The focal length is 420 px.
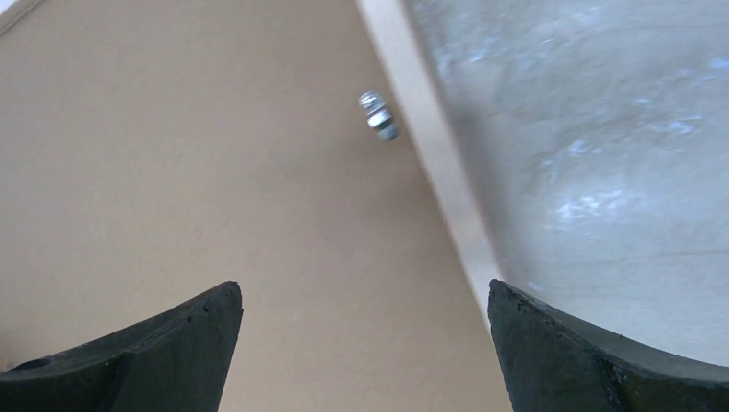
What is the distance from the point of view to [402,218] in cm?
21.0

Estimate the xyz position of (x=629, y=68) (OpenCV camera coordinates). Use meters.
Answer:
(0.103, -0.054, 0.161)

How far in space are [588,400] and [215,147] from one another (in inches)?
8.05

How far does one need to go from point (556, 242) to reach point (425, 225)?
0.202 ft

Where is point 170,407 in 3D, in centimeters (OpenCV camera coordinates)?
(-4.4, 4.6, 9.3)

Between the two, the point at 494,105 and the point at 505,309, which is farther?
the point at 494,105

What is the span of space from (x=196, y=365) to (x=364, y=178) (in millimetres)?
123

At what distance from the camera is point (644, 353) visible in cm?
7.9

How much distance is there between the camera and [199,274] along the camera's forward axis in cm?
26.1

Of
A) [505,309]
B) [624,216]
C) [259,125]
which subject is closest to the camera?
[505,309]

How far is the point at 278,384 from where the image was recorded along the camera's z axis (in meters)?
0.274

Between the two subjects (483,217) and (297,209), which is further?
(297,209)

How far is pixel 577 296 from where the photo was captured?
0.649ft

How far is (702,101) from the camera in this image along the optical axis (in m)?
0.158

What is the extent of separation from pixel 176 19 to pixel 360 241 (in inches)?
5.65

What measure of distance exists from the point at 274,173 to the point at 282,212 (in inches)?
0.85

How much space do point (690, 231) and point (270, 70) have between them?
20.1 centimetres

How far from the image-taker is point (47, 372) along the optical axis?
66 mm

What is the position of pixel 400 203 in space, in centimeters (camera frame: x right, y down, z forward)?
(1.8, -0.1, 20.7)

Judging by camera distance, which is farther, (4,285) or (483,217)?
(4,285)

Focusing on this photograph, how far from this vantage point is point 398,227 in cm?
21.2

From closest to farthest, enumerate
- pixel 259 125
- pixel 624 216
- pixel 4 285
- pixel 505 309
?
pixel 505 309, pixel 624 216, pixel 259 125, pixel 4 285

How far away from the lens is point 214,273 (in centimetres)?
25.7
